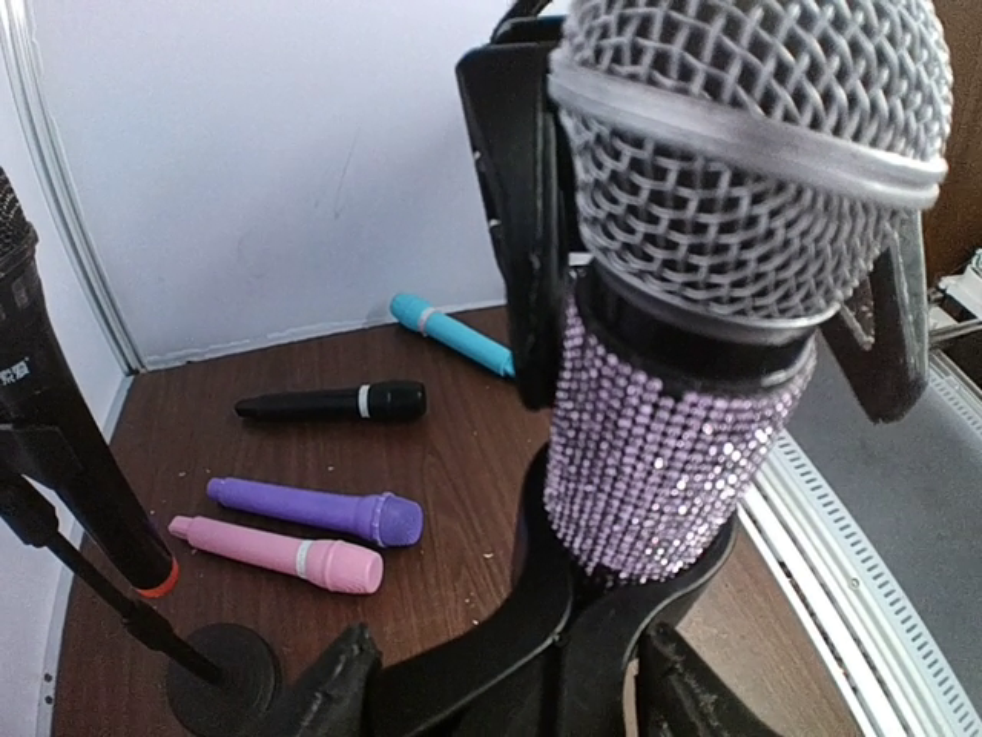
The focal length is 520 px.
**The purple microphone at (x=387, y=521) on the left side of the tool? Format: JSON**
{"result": true}

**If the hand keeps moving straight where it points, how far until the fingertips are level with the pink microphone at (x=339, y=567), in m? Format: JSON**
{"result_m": 0.236}

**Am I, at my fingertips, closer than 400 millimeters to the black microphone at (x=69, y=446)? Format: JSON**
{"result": true}

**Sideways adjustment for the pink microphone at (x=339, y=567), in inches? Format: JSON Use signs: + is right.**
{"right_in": -5.6}

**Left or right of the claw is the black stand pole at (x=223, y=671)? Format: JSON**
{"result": "left"}

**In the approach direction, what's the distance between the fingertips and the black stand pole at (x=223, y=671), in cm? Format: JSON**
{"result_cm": 14.4}

